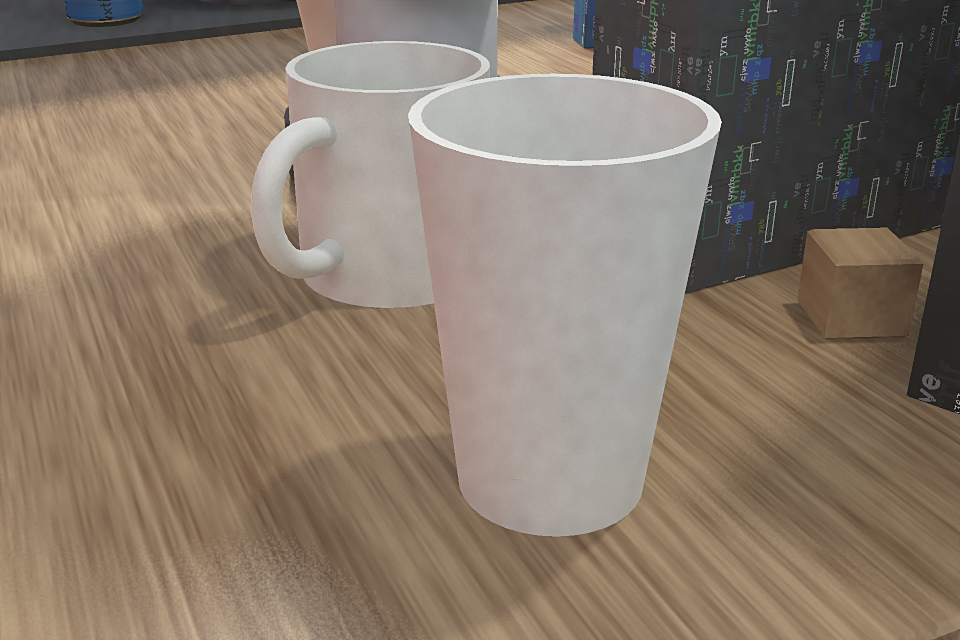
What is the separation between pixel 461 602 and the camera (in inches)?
10.49

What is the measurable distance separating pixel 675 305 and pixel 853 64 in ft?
0.631

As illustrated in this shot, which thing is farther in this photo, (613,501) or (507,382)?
(613,501)

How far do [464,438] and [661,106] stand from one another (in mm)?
99

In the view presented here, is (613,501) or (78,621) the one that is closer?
(78,621)

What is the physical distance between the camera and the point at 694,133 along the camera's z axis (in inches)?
10.70

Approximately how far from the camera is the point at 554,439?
271 mm

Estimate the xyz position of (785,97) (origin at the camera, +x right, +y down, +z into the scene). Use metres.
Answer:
(0.110, -0.080, 0.401)

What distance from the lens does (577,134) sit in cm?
29.9

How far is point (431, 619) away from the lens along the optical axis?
0.261 meters

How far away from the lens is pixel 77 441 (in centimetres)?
32.8

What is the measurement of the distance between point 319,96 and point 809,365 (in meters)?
0.188

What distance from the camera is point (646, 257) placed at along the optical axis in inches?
9.78

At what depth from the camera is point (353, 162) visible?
0.383m

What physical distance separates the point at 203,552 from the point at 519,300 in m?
0.107

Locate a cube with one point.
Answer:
(859, 283)

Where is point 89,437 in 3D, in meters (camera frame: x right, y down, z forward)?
(-0.116, 0.035, 0.330)

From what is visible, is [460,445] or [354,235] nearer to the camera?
[460,445]
